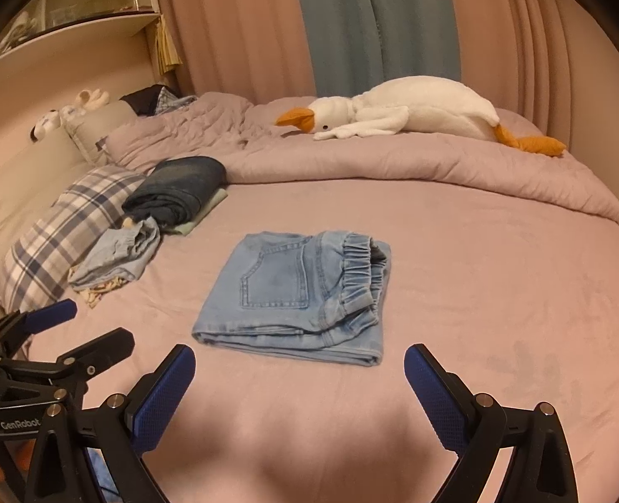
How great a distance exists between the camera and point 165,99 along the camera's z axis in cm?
107.0

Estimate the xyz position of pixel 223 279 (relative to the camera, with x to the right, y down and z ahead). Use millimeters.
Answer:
(-123, 39, 351)

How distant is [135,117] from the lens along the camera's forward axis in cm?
93.0

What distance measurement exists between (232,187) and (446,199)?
543 millimetres

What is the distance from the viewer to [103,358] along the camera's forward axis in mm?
93

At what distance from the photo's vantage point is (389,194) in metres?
0.512

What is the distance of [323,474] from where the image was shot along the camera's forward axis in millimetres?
161

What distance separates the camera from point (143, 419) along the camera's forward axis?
0.055 m

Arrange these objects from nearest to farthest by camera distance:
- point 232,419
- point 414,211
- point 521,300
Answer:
1. point 232,419
2. point 521,300
3. point 414,211

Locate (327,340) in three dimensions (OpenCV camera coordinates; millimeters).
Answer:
(19, 91, 255)

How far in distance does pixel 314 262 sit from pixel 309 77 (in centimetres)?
130.2

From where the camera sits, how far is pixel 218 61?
45.86 inches

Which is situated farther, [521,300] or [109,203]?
[109,203]

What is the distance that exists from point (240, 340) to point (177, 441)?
0.144 meters

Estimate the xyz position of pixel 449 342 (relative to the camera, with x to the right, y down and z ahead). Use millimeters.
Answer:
(158, 98, 244)

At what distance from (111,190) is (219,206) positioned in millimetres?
387

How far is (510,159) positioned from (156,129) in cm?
118.7

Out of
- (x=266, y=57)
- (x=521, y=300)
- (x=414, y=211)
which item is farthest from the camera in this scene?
(x=266, y=57)

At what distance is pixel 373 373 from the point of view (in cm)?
23.6

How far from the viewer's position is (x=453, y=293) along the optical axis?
0.967ft

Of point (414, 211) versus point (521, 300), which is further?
point (414, 211)

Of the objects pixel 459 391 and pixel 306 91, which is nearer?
pixel 459 391

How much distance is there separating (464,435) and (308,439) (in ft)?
0.616
